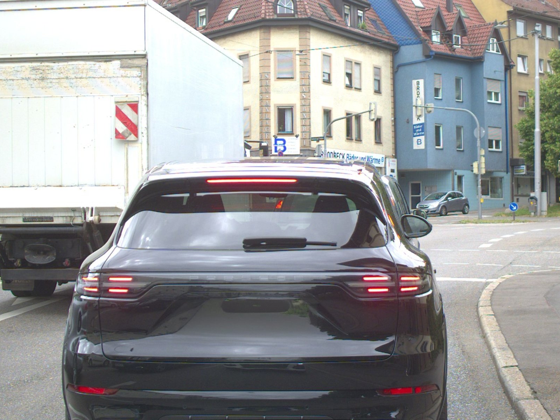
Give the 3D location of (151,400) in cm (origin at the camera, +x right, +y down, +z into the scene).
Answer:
(-60, 88, 559)

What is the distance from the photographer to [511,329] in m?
11.6

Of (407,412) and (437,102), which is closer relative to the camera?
(407,412)

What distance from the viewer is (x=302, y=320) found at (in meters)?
5.52

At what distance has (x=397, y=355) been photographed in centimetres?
567

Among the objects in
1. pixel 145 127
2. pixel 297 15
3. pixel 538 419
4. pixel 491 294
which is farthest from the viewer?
pixel 297 15

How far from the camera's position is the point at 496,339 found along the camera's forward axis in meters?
11.1

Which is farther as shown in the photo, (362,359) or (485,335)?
(485,335)

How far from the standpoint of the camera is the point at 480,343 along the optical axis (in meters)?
11.1

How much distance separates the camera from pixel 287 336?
5.59 m

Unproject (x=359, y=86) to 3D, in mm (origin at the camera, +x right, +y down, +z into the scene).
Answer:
(4848, -7493, 73342)

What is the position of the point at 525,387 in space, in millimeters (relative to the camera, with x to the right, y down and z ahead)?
(1703, 1227, 8322)

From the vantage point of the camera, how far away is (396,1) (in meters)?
79.1

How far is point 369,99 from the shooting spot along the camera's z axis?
74558 millimetres

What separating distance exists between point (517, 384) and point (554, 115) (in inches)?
2337

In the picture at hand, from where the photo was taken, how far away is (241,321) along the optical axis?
18.1 feet

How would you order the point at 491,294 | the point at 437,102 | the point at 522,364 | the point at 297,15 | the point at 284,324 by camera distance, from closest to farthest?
1. the point at 284,324
2. the point at 522,364
3. the point at 491,294
4. the point at 297,15
5. the point at 437,102

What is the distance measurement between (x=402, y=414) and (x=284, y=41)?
6433 cm

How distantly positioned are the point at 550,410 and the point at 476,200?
6483cm

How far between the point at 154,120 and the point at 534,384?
6029mm

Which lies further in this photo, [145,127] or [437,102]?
[437,102]

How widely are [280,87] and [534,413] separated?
61972mm

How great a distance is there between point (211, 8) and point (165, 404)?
69.8 m
